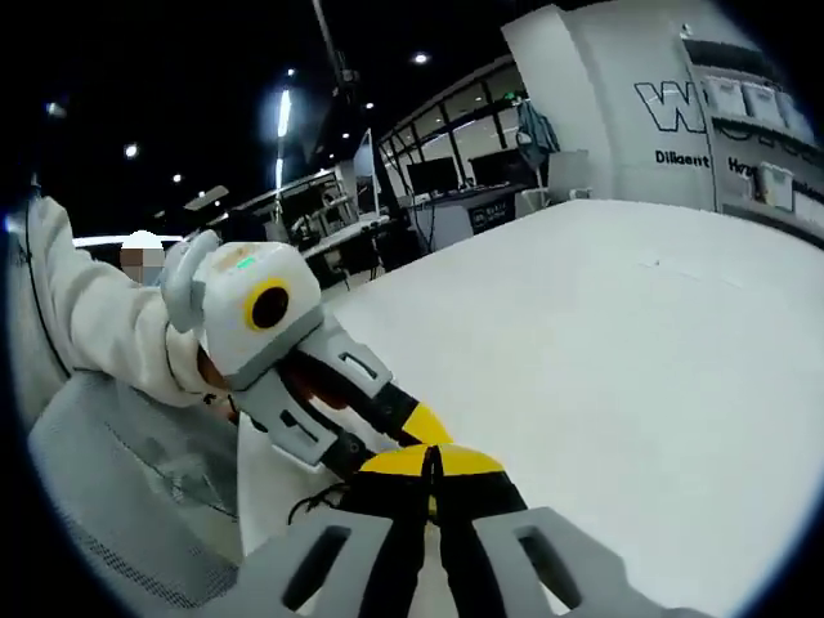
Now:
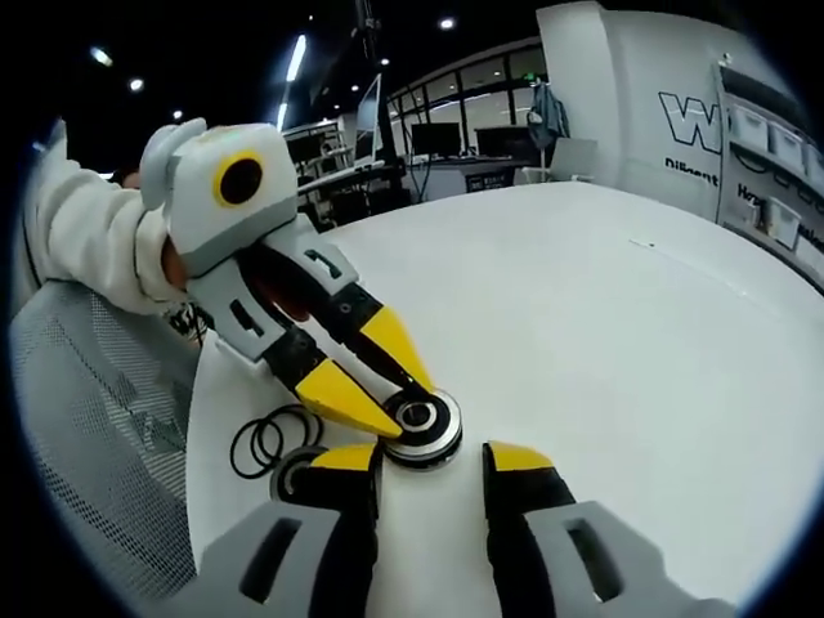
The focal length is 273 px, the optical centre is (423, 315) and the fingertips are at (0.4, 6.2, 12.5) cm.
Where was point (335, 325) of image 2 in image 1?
[377, 420]
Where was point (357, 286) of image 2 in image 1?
[393, 386]
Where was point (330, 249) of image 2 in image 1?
[361, 349]
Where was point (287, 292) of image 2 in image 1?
[325, 388]
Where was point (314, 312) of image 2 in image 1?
[353, 405]
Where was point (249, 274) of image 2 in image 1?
[288, 378]
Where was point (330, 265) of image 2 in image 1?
[364, 367]
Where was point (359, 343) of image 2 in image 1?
[402, 437]
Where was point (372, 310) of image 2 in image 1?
[410, 408]
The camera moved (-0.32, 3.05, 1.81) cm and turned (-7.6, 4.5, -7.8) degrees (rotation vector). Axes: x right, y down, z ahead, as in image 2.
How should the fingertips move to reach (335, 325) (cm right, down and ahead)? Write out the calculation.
Same point in image 1: (377, 420)
Lens distortion: too large to triangulate
Depth ≈ 13.3 cm
Right of the camera ≈ -4.5 cm
Down from the camera ≈ 0.5 cm
Offset = (right, down, depth) - fingertips = (-4.5, 0.5, 13.3) - (0.4, 6.2, 12.5) = (-4.9, -5.7, 0.8) cm
Would the fingertips close on that exact spot? no
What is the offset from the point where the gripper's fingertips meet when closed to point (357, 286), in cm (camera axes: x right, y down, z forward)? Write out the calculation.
Same point in image 1: (393, 386)
Lens distortion: small
Corrected for the turn = (393, 386) rotated by (7.6, -4.5, 7.8) degrees = (365, 343)
Parallax in y = 343 - 286 = 57 px
Pixels from centre = 343 - 315 = 28 px
Depth = (focal length · move down - pixels from centre · move ahead) / parallax = (273 · 3.05 - 28 · 1.81) / 57 = (832.65 - 50.68) / 57 = 781.97 / 57 = 13.7 cm
Right of the camera = (x - centre x) · depth / focal length = (357 - 423) · 13.7 / 273 = -3.3 cm
Down from the camera = (y - centre y) · depth / focal length = (286 - 315) · 13.7 / 273 = -1.5 cm
Offset = (right, down, depth) - fingertips = (-3.3, -1.5, 13.7) - (0.4, 6.2, 12.5) = (-3.7, -7.7, 1.2) cm
Would the fingertips close on that exact spot? no
